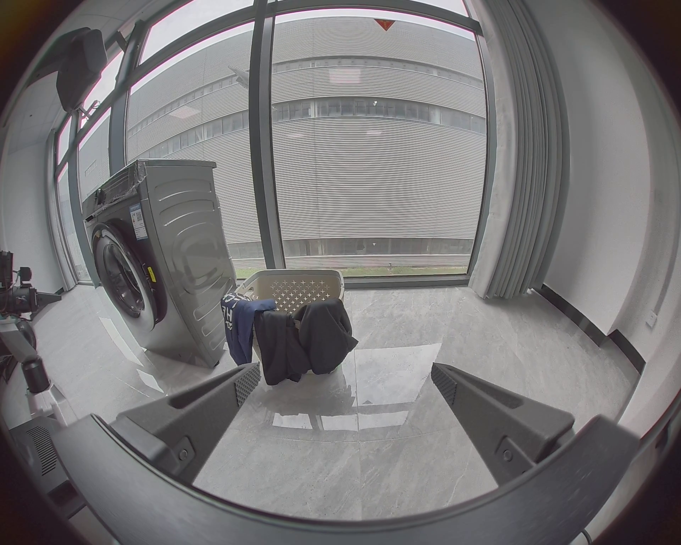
Is the spot at pixel (295,250) set back farther from the camera than the spot at pixel (330,369)?
yes

What is the distance between the camera and the spot at pixel (302,336)? Give it in millimetres. Just the number.
524

From this vantage point, how far off is the spot at pixel (209,367)? Give it in millimetres. Just the number.
652

What depth does the camera see the spot at pixel (273,133) at? Give it in millimetres. Just the number.
929

how far away is the spot at pixel (313,360) from the camera in this shot
Give it in millimetres. Just the number.
537

Quick check: how far is the spot at pixel (313,360) from the spot at pixel (330,369)? Give it in millimetres. Just the number.
64

How far is the spot at pixel (238,265) from where the picture was taken? Give it in millimetres. Just the number.
1289

